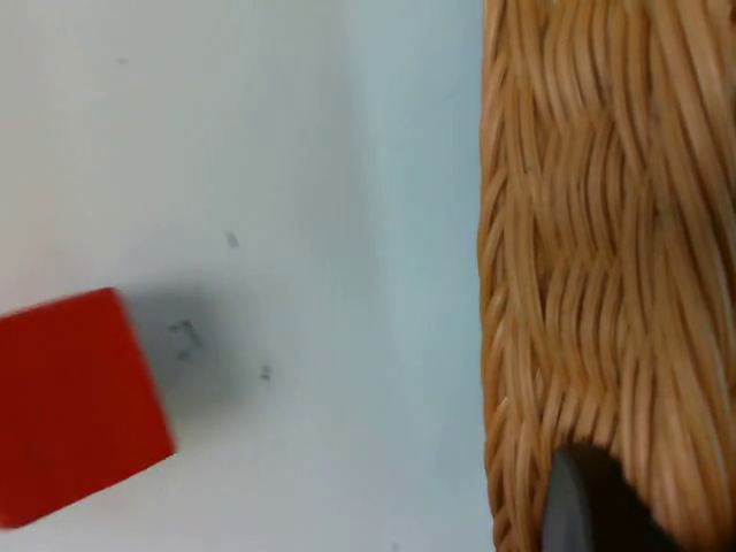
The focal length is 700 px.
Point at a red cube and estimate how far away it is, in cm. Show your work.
Pixel: (83, 422)
Endpoints: (28, 309), (90, 493)
Span in the image = √((90 − 28)² + (493 − 309)²) = 194 px
Actual span ≈ 5.0 cm
Depth = focal length × actual span / span in the image = 700 × 5.0 / 194 = 18.0 cm
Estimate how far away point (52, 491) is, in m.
0.18
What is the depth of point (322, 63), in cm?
33.8
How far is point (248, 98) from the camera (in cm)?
30.4
